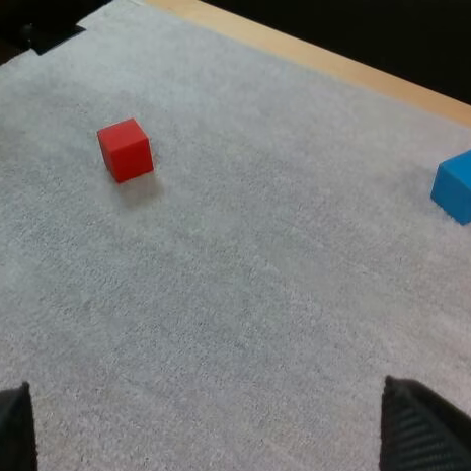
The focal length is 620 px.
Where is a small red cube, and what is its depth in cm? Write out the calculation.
Location: (124, 142)
Edges: (117, 124), (136, 176)
Span in pixels = sqrt((136 - 117)^2 + (176 - 124)^2) = 55 px
Actual span ≈ 5.3 cm
Depth = focal length * actual span / span in pixels = 620 * 5.3 / 55 = 59.7 cm
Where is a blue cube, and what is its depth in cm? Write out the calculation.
Location: (462, 191)
Edges: (461, 154), (461, 224)
Span in pixels = 224 - 154 = 70 px
Actual span ≈ 5.7 cm
Depth = focal length * actual span / span in pixels = 620 * 5.7 / 70 = 50.5 cm
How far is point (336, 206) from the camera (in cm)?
54.9
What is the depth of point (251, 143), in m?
0.617
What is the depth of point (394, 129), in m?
0.601
